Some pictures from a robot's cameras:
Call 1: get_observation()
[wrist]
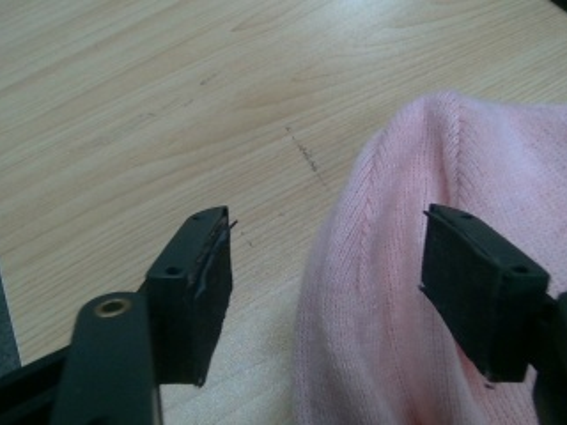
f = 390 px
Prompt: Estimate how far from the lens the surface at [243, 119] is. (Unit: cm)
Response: 19.8 cm.

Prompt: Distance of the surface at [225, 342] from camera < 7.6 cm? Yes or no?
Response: No.

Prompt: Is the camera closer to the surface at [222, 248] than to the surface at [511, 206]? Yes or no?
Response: Yes.

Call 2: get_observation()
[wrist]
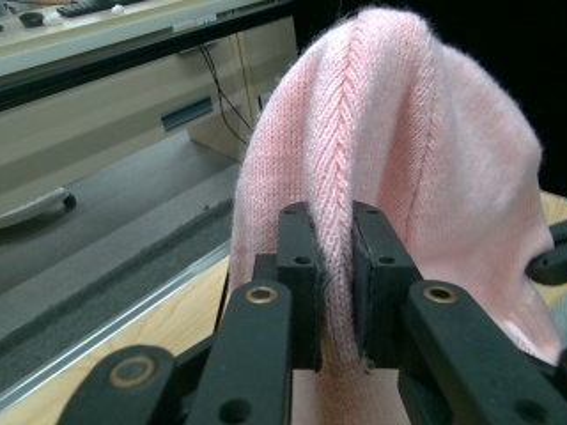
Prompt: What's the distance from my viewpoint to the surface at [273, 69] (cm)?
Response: 161.4 cm.

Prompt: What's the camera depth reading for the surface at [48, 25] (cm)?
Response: 111.3 cm.

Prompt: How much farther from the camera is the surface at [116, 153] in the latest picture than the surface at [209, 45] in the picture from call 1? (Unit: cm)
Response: 105.3 cm.

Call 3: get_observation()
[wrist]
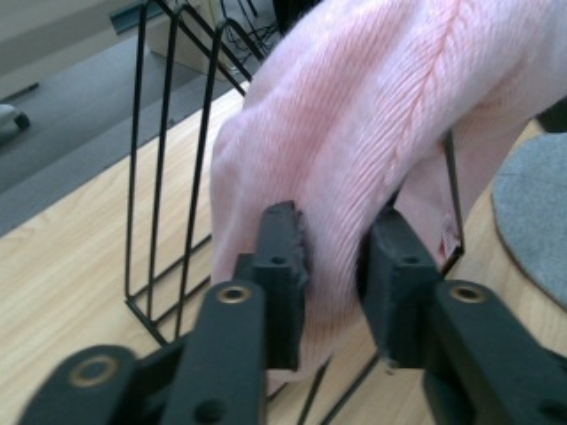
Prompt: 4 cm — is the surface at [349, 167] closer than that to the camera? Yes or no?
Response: No.

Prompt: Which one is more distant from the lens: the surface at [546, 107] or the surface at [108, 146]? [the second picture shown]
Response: The surface at [108, 146].

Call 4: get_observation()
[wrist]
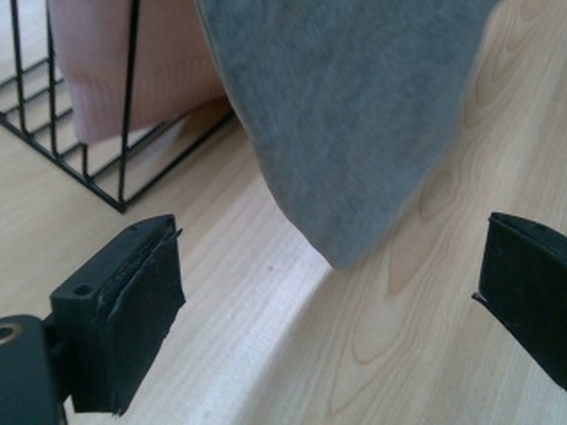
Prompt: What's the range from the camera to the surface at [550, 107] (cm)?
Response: 30.2 cm.

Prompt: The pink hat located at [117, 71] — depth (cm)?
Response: 19.7 cm.

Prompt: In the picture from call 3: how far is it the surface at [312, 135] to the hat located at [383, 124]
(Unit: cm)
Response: 2.1 cm.

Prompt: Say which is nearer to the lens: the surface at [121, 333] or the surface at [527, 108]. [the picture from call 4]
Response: The surface at [121, 333].

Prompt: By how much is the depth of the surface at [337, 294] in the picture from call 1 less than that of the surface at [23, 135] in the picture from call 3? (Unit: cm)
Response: 136.0 cm.

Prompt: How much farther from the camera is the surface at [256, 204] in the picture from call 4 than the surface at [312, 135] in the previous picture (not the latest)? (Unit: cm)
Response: 14.0 cm.

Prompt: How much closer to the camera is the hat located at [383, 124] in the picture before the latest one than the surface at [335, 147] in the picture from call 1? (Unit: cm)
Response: 9.4 cm.

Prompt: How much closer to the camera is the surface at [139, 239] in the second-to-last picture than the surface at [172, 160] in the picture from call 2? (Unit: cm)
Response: 157.9 cm.

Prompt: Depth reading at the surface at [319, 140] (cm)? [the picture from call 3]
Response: 10.2 cm.

